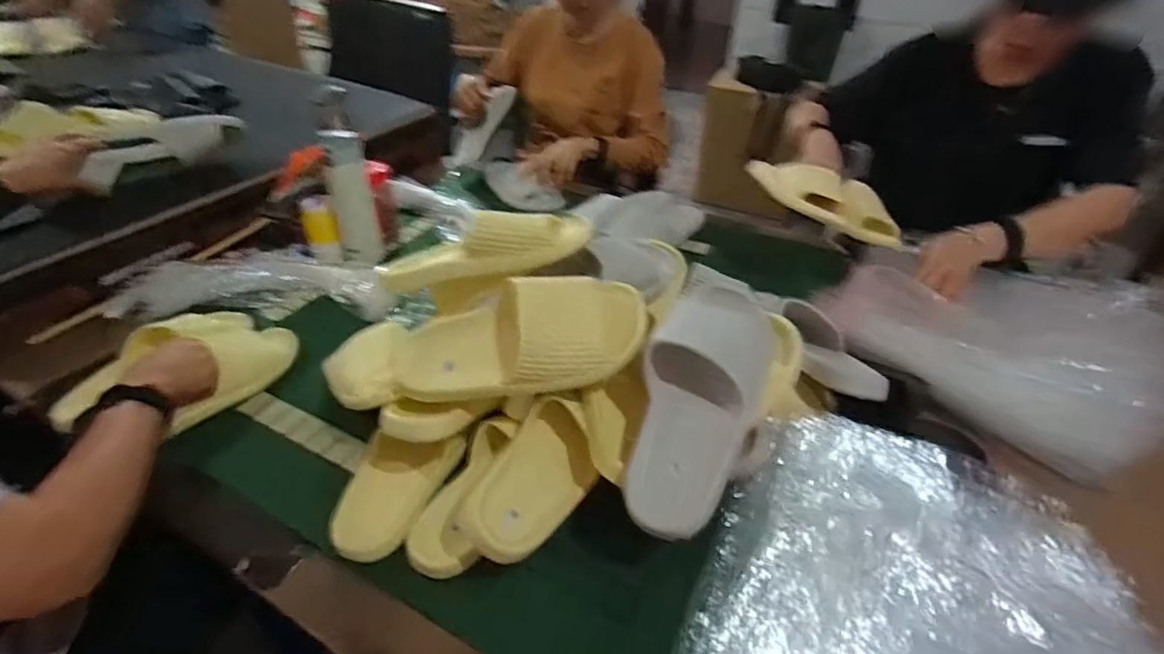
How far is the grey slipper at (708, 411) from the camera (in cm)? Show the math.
Edges: (727, 288), (663, 538)
True span parallel to the image plane ≈ 25.3 cm
Apparent span = √((727 - 663)² + (538 - 288)²) = 258 px
Focal length ≈ 570 px
Depth = focal length × true span / apparent span = 570 × 25.3 / 258 = 55.9 cm
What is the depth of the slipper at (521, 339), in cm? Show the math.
Edges: (398, 348), (648, 324)
True span parallel to the image plane ≈ 25.1 cm
Apparent span = √((648 - 398)² + (348 - 324)²) = 251 px
Depth = focal length × true span / apparent span = 570 × 25.1 / 251 = 57.0 cm
